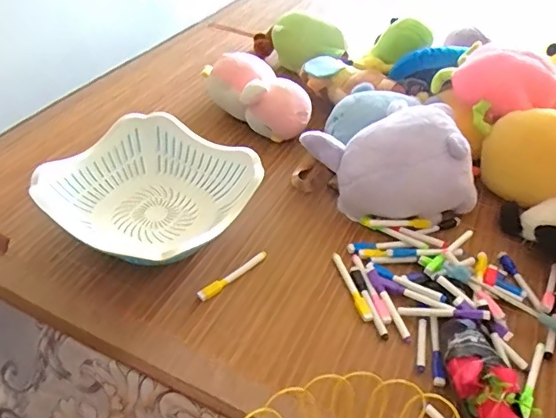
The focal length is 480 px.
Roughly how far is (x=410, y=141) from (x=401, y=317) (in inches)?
9.79

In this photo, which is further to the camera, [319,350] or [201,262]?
[201,262]

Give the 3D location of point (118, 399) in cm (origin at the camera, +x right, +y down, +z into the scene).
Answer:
(-18.9, 22.6, 57.3)

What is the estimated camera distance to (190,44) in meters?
1.171

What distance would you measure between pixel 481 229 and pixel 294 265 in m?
0.318

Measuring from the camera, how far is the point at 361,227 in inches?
28.88

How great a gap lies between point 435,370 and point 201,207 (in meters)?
0.393

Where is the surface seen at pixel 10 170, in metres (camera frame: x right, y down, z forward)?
(-0.435, -0.062, 0.783)

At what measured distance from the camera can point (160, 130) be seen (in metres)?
0.775

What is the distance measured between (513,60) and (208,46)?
0.691m

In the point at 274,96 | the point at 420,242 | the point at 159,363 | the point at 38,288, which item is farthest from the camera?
the point at 274,96

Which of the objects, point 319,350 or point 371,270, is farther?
point 371,270

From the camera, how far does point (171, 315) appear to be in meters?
0.608

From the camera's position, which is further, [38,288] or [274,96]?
[274,96]

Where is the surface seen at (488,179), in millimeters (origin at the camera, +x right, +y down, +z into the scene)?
(358, -50, 820)

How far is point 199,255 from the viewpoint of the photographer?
2.212 ft

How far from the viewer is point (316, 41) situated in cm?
107.3

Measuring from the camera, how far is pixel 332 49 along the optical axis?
1.057 m

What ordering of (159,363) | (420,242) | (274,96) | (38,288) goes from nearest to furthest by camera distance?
(159,363) < (38,288) < (420,242) < (274,96)

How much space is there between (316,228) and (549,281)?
337 millimetres

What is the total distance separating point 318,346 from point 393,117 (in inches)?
14.20

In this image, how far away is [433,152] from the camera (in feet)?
2.246

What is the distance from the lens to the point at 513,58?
77.3 centimetres
